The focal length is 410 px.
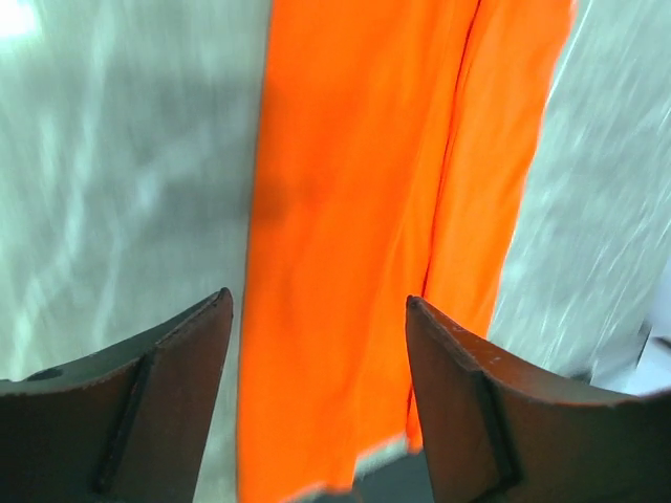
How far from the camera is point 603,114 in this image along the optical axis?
1.223 feet

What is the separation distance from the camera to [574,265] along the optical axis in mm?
446

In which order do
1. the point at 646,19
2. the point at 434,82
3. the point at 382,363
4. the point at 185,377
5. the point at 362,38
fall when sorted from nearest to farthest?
the point at 185,377, the point at 362,38, the point at 434,82, the point at 382,363, the point at 646,19

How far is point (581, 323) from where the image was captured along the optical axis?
513mm

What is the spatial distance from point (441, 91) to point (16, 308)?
25.5cm

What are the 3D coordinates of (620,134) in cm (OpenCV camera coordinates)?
(28.3, -11.8, 40.2)

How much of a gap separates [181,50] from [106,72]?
33 millimetres

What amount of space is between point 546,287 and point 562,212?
0.084 metres

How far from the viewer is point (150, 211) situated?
0.195 metres

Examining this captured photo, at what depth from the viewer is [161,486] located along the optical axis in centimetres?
9.2

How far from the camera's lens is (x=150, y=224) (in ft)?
0.646

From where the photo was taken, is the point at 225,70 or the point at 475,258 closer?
the point at 225,70

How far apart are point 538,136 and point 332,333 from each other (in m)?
0.226

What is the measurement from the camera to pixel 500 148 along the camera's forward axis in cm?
30.4

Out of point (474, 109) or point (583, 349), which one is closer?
point (474, 109)

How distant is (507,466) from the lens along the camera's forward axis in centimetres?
6.3

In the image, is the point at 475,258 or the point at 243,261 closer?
the point at 243,261

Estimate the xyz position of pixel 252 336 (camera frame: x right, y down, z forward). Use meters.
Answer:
(-0.049, 0.050, 0.247)

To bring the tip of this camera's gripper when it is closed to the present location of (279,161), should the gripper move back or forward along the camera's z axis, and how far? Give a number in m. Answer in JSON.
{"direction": "forward", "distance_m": 0.067}

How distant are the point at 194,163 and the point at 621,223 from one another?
0.488 m

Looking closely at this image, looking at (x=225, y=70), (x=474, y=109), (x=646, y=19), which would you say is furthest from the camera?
(x=646, y=19)

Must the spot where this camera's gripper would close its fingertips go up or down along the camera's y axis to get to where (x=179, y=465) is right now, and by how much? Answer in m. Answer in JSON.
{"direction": "down", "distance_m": 0.035}

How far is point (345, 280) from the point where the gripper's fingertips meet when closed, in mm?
123

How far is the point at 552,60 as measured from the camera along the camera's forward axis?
299mm

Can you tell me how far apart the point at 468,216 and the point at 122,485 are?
288mm

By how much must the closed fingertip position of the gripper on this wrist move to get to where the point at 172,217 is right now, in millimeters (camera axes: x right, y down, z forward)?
(-73, -36, 52)

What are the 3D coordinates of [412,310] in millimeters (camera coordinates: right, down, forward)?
(26, 19, 138)
